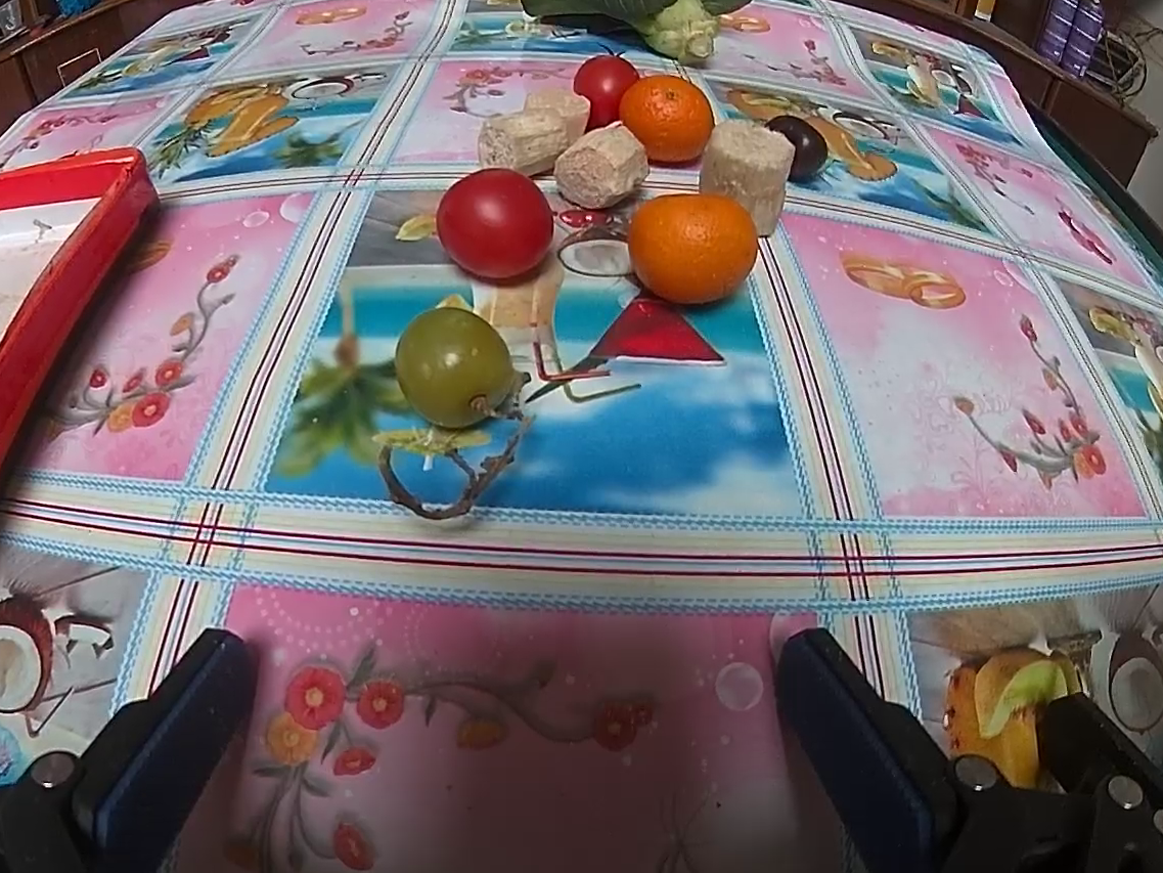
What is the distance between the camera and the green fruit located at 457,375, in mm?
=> I'd say 129 millimeters.
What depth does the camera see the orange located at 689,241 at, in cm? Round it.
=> Estimated at 15 centimeters.
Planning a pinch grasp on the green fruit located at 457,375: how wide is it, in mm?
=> Close to 26 millimeters.
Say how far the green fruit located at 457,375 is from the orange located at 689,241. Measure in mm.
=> Roughly 68 millimeters in a straight line.
